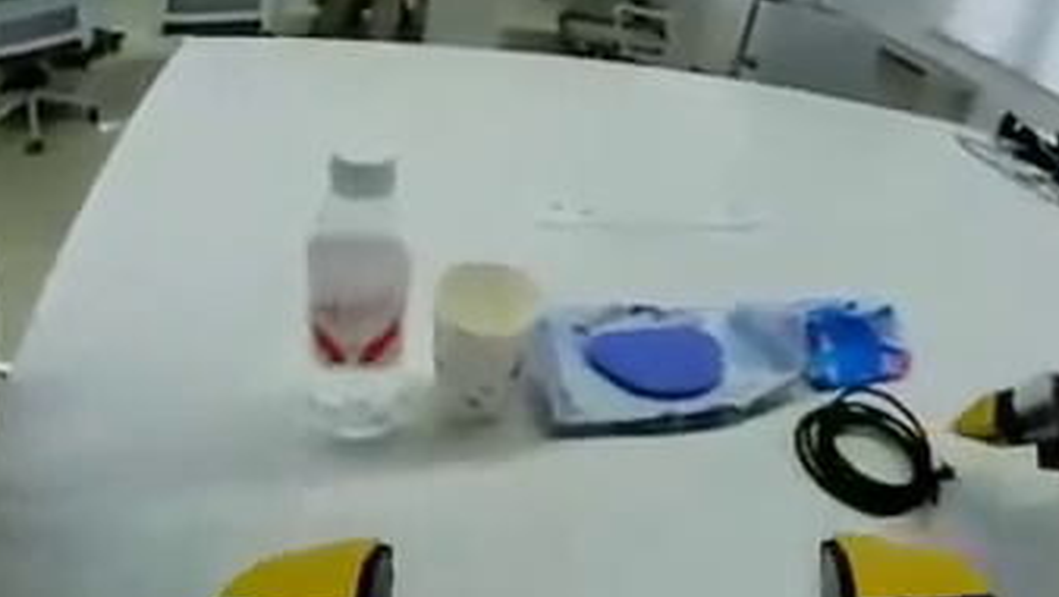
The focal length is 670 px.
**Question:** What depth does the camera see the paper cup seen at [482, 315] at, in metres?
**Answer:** 0.382 metres

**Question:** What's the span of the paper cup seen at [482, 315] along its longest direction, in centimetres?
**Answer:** 9.4 centimetres

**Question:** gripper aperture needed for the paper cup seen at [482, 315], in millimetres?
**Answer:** 55 millimetres

